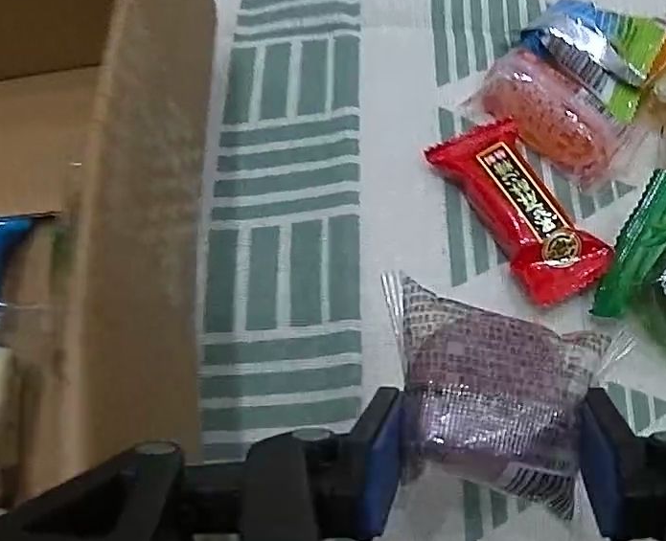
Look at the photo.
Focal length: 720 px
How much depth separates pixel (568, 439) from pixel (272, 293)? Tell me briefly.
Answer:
Approximately 11.1 cm.
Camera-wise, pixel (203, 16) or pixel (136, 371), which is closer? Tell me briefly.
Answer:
Going with pixel (136, 371).
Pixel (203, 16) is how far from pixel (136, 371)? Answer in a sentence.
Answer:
My estimate is 13.5 cm.
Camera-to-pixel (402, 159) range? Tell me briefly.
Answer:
About 25.8 cm from the camera.
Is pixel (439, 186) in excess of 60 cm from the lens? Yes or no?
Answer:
no
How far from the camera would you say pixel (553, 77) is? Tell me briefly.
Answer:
24.7 cm.
